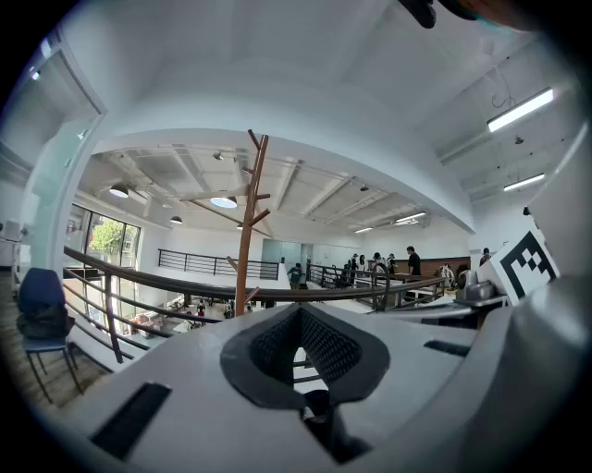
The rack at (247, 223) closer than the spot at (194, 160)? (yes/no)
Yes.
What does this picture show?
A fisheye view from a gripper shows a bright, white-walled indoor space with railings, an upper level and people in the background.
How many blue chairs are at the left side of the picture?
One
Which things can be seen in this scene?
A wooden coat stand, a chair with a dark bag on it, metal railings, ceiling lights, a window, a black-and-white marker, people and dark gripper fingers.
